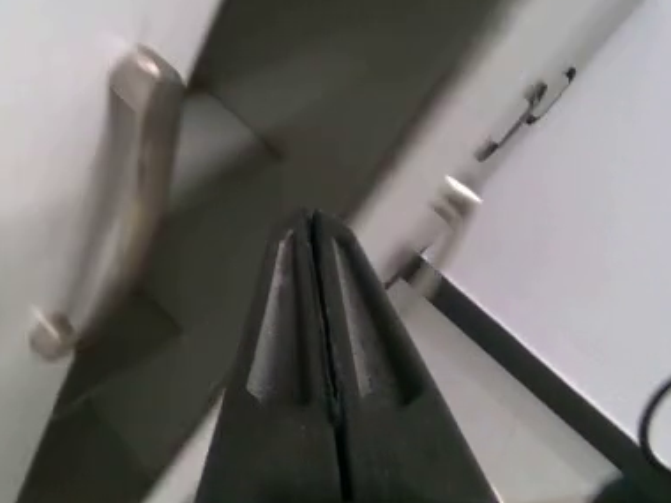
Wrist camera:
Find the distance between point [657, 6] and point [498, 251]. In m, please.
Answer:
The straight-line distance between point [657, 6] and point [498, 251] is 0.57 m.
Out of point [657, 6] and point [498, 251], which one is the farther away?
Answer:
From the camera's viewpoint, the farther of point [657, 6] and point [498, 251] is point [498, 251].
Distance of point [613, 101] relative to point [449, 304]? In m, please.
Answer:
distance from point [449, 304] to point [613, 101] is roughly 0.55 m
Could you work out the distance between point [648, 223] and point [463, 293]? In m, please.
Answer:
Taking depth into account, point [648, 223] and point [463, 293] are 0.41 m apart.
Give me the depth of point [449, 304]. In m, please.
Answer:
The scene depth at point [449, 304] is 1.42 m.
